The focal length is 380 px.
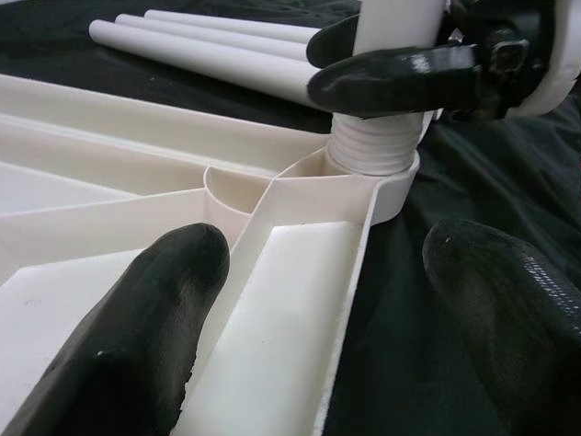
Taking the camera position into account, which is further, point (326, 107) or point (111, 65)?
point (111, 65)

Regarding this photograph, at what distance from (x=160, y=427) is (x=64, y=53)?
475 millimetres

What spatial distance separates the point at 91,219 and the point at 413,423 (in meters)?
0.178

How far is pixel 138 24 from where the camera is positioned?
44.0 centimetres

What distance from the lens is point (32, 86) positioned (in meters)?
0.259

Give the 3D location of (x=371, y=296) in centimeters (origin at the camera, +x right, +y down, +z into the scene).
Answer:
(4.3, 4.1, 19.3)

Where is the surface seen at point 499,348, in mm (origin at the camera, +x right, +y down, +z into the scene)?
(39, 24, 68)

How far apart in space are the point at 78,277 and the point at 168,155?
95 millimetres

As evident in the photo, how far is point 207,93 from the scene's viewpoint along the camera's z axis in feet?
1.172

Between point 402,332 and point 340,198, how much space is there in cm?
7.5

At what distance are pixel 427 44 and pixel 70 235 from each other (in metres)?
0.197

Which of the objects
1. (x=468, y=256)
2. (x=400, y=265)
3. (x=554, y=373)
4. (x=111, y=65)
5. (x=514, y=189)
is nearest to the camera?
(x=554, y=373)

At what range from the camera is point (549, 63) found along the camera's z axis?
0.146 m

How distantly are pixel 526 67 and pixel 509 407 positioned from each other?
0.447ft

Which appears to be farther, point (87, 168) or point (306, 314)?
point (87, 168)

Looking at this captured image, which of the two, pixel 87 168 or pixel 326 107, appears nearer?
pixel 326 107

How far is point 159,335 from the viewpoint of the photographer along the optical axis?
2.44 inches

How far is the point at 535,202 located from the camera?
0.878 ft

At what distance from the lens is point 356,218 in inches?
8.16

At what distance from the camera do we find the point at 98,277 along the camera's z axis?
181mm

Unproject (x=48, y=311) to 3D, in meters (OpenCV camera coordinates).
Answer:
(-0.108, 0.042, 0.167)

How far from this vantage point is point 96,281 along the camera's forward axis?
0.178 meters

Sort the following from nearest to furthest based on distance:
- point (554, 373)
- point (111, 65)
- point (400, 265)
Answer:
point (554, 373) → point (400, 265) → point (111, 65)
